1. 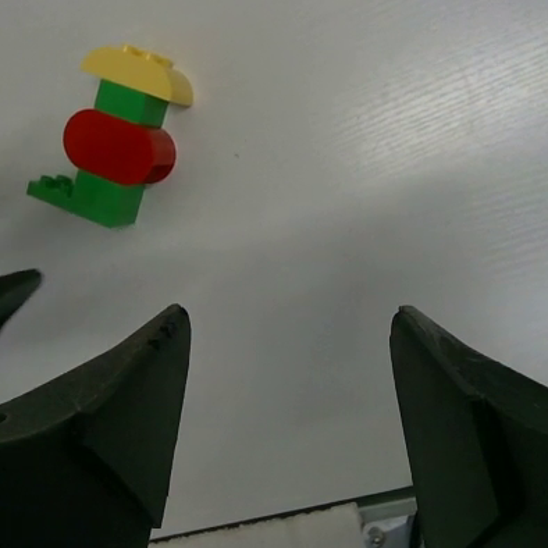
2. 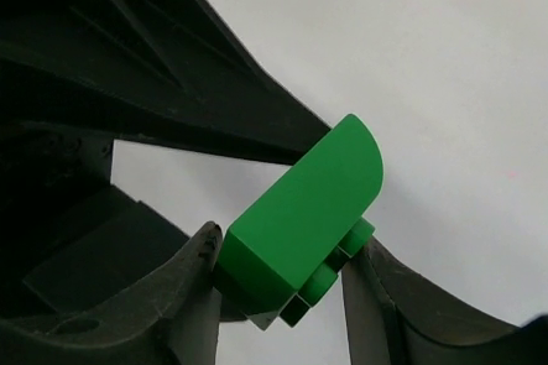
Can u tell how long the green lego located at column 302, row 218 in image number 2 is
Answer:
4.9 cm.
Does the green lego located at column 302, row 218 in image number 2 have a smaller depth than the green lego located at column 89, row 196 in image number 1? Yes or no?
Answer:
Yes.
